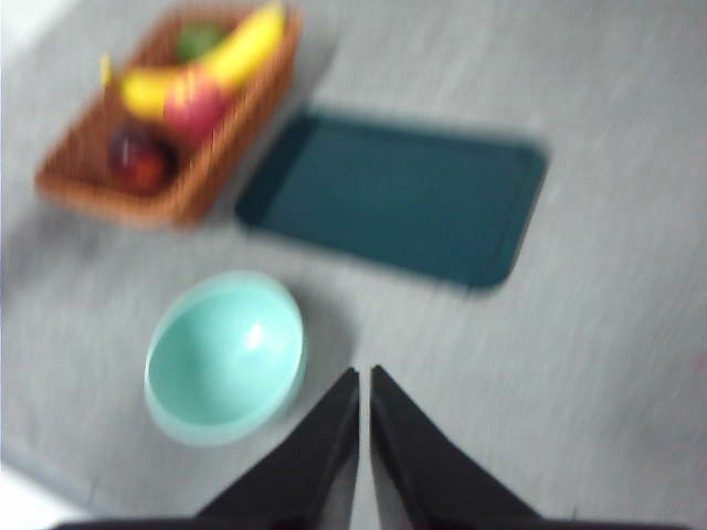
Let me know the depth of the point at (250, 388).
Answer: 397 millimeters
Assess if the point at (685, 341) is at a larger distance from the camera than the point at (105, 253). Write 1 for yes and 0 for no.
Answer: 0
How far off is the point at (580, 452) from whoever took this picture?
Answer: 325 millimeters
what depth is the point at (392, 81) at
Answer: 536 millimeters
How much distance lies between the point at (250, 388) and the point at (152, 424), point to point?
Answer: 86 millimeters
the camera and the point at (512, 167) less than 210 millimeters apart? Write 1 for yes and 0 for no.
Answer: 0
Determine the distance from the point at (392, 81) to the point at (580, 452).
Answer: 397 millimeters
